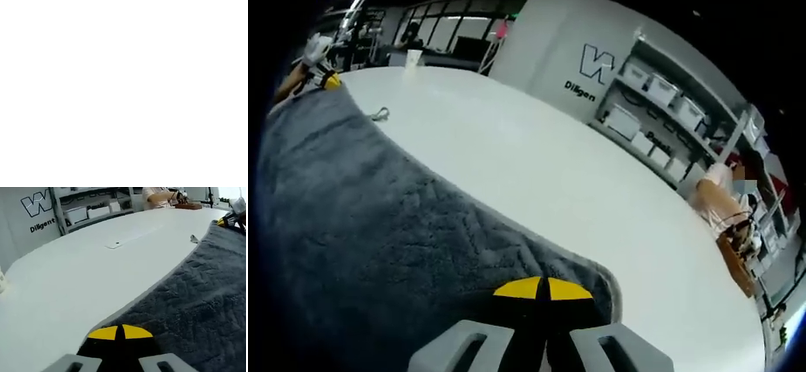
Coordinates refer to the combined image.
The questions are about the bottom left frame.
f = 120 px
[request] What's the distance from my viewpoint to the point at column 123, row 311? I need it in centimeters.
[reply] 14.5
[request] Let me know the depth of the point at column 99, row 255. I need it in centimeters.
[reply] 30.2
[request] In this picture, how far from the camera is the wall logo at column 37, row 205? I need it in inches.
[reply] 62.4
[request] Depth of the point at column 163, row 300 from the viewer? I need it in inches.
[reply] 5.6
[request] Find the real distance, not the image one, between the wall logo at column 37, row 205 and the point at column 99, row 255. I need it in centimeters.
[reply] 246.7
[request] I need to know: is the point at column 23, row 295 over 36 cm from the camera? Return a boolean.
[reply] false
